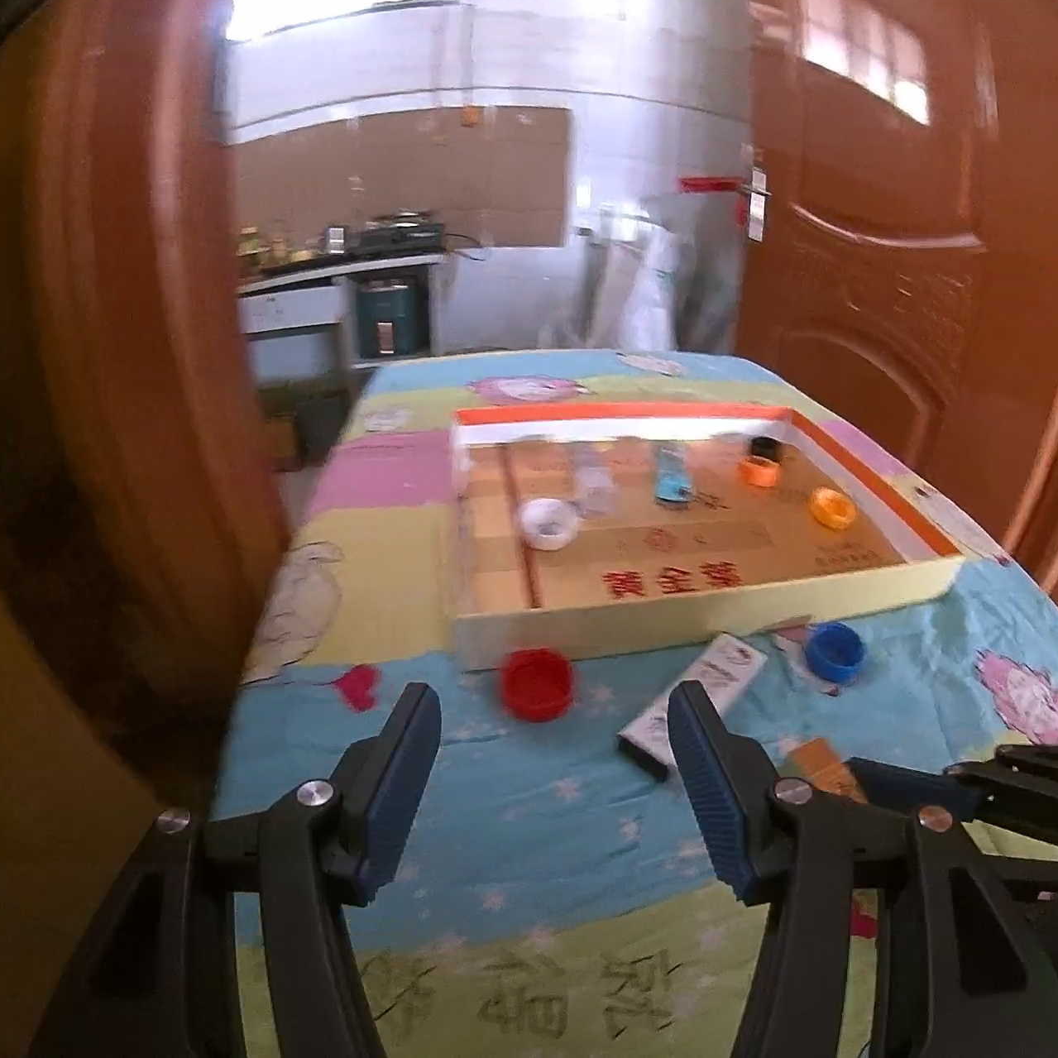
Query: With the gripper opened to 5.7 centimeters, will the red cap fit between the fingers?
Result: yes
